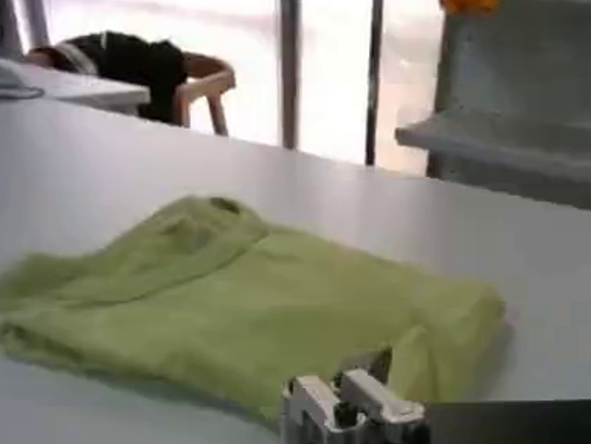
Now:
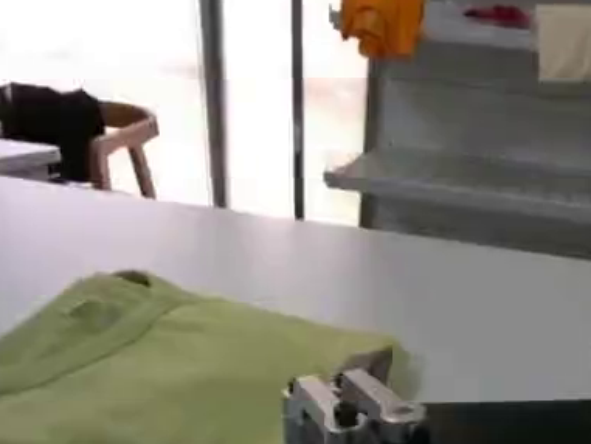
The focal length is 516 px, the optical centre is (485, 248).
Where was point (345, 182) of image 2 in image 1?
[415, 139]
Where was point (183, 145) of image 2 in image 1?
[259, 97]
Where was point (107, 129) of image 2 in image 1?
[190, 79]
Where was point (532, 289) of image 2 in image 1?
out of view
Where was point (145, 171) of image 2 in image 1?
[221, 120]
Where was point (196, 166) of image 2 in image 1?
[269, 120]
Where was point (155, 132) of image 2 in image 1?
[232, 85]
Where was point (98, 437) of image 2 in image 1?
[193, 356]
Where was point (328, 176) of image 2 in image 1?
[399, 132]
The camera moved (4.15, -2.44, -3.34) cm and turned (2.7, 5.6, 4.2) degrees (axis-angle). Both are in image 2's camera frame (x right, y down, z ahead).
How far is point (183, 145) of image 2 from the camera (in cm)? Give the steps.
Match in image 1: (259, 97)
Lens distortion: small
Corrected for the turn = (259, 97) rotated by (-2.7, -5.6, -4.2) degrees = (189, 136)
Parallax in y = 136 − 145 = -9 px, too small to triangulate
Estimated depth ≈ 197.7 cm
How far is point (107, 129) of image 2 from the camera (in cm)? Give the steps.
Match in image 1: (190, 79)
Lens distortion: small
Corrected for the turn = (190, 79) rotated by (-2.7, -5.6, -4.2) degrees = (112, 120)
Parallax in y = 120 − 129 = -9 px, too small to triangulate
Estimated depth ≈ 182.3 cm
